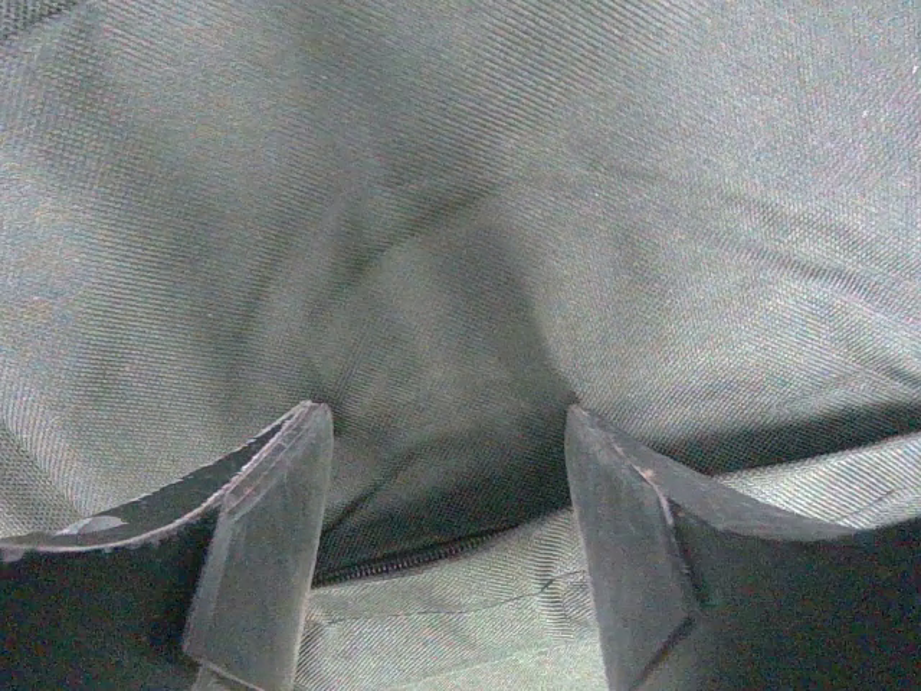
Work out how far the gripper fingertips are from the zipper. Tell me briefly.
4 cm in a straight line.
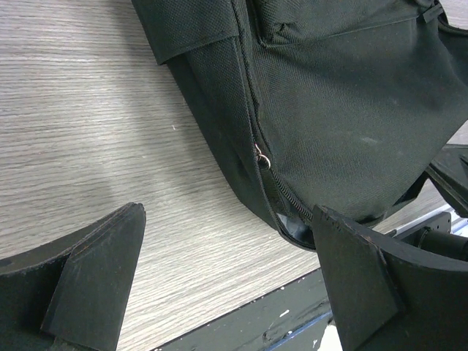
Work out how far the gripper fingertips are from the bag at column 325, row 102. Tell me briefly.
11 cm in a straight line.
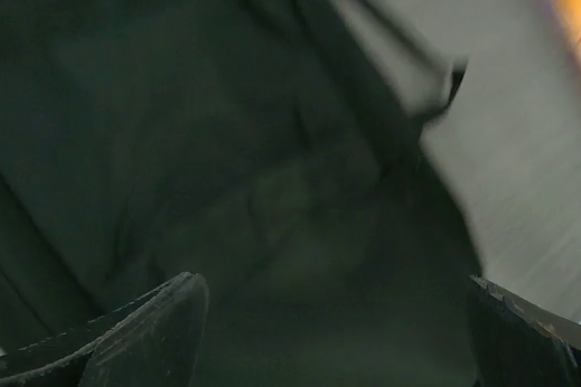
Work out how far the gripper fingertips are from the black strap at column 432, row 60. Tell me briefly.
43 cm in a straight line.
